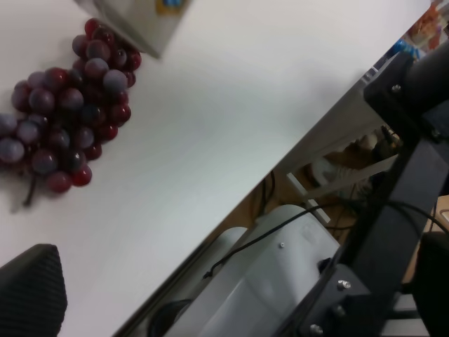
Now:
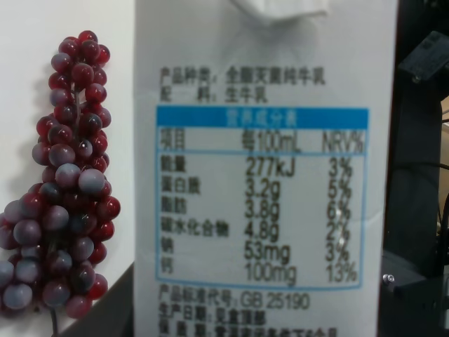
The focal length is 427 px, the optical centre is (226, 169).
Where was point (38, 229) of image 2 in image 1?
[52, 102]
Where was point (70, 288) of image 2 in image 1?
[59, 163]
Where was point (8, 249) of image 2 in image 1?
[18, 110]
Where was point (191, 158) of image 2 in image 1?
out of view
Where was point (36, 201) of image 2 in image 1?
[61, 77]
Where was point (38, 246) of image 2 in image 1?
[46, 118]
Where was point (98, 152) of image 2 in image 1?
[129, 67]
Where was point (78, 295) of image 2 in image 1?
[63, 171]
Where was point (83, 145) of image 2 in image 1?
[120, 53]
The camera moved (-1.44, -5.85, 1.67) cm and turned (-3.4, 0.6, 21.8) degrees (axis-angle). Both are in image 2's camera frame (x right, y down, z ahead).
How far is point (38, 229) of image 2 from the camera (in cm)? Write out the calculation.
Same point in image 1: (52, 102)
Lens distortion: small
With the camera's turn undone = (52, 102) rotated by (3.4, -0.6, -21.8) degrees = (28, 147)
Shift in y = 147 - 229 = -82 px
Pixels from centre = 147 - 169 = -22 px
Depth = (focal length * move down - pixels from centre * move ahead) / shift = (427 * (-5.85) - (-22) * 1.67) / (-82) = (-2497.95 - (-36.74)) / (-82) = -2461.21 / (-82) = 30.0 cm
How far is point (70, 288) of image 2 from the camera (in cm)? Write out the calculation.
Same point in image 1: (59, 163)
Lens distortion: small
With the camera's turn undone = (59, 163) rotated by (3.4, -0.6, -21.8) degrees = (59, 202)
Shift in y = 202 - 288 = -86 px
Pixels from centre = 202 - 169 = 33 px
Depth = (focal length * move down - pixels from centre * move ahead) / shift = (427 * (-5.85) - 33 * 1.67) / (-86) = (-2497.95 - 55.11) / (-86) = -2553.06 / (-86) = 29.7 cm
